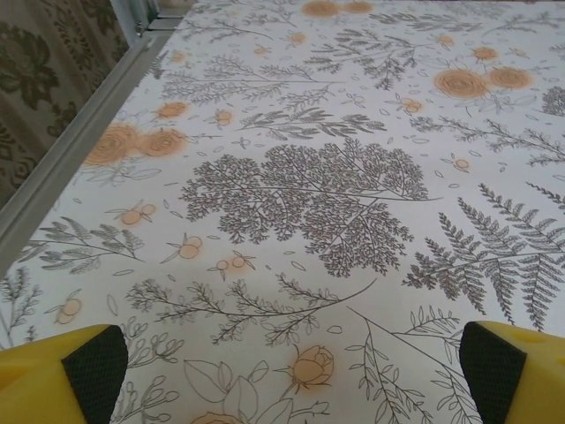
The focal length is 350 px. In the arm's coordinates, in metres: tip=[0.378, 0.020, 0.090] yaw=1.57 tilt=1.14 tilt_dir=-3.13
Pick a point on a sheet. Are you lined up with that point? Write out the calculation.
Sheet: pixel (324, 185)
Where the gripper would land, going straight down: (298, 396)
Error right in the image ≈ 0.020 m
Error up in the image ≈ 0.121 m
Image right, in the arm's axes = (cos(yaw), sin(yaw)) = (cos(1.57), sin(1.57)) = (0.001, 1.000)
Image up, in the arm's axes = (-sin(yaw), cos(yaw)) = (-1.000, 0.001)
Move = error right × image right + error up × image up = 0.020 × (0.001, 1.000) + 0.121 × (-1.000, 0.001) = (-0.121, 0.020) m
New position = tip + move = (0.378, 0.020) + (-0.121, 0.020) = (0.257, 0.040) m
Length of the move = √((-0.121)² + 0.020²) = 0.123 m
Lined up (within 0.02 m)? 0.123 ≥ 0.02, so no
